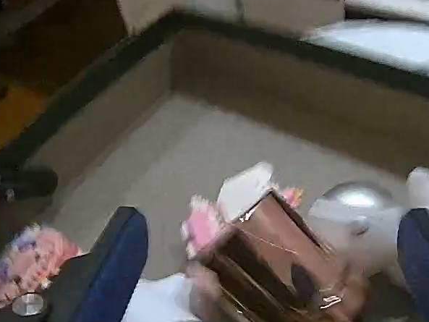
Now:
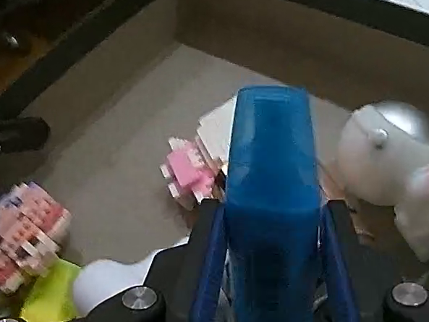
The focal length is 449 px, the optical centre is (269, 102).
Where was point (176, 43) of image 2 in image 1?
[171, 94]
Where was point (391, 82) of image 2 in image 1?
[373, 128]
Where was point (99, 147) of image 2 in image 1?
[101, 192]
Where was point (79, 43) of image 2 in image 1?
[80, 95]
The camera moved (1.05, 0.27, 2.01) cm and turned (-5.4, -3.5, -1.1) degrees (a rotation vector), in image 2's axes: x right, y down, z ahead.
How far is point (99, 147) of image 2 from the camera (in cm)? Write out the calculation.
In image 1: (101, 192)
Lens distortion: too large to triangulate
Depth by eye: about 23.7 cm
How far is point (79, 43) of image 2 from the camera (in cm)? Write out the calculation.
In image 1: (80, 95)
Lens distortion: too large to triangulate
Depth by eye: about 23.4 cm
